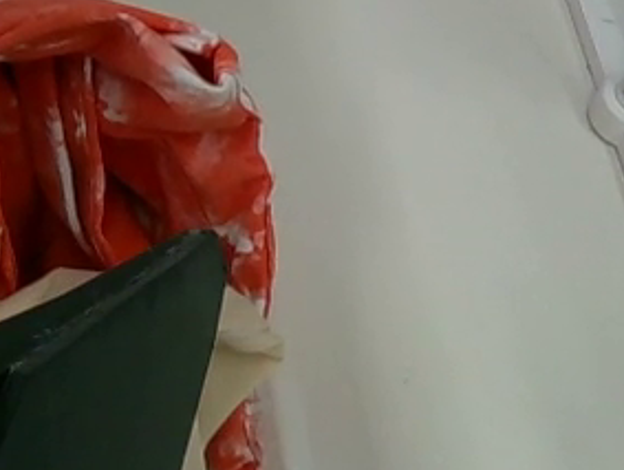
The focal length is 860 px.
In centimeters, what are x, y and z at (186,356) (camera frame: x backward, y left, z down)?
(-14.1, 1.9, 1.8)

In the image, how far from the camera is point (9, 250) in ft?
1.39

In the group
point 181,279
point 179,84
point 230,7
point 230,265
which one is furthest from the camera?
point 230,7

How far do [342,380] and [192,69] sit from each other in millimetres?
257

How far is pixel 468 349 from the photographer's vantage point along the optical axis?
0.56 m

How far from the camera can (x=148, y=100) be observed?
394mm

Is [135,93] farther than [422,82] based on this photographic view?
No

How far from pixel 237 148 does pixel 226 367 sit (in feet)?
0.33

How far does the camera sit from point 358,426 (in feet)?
1.78

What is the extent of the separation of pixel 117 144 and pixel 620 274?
13.80 inches

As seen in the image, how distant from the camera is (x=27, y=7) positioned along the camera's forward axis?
36.6 centimetres

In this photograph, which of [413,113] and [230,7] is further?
[230,7]

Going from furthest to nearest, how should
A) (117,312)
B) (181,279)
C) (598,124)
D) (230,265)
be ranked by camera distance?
1. (598,124)
2. (230,265)
3. (181,279)
4. (117,312)

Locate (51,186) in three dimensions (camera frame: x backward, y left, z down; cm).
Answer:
(-43.5, 12.2, -2.4)

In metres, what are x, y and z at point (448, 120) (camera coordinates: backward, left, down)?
(-0.655, -0.105, -0.088)

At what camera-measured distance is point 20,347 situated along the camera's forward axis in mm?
102

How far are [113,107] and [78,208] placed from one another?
59 millimetres

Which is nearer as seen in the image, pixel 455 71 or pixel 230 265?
pixel 230 265

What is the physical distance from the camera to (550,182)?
2.052 feet

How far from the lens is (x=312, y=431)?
0.54 meters

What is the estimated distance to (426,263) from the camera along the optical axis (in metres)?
0.59

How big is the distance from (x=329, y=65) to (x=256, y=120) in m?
0.29

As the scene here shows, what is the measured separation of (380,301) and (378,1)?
275mm
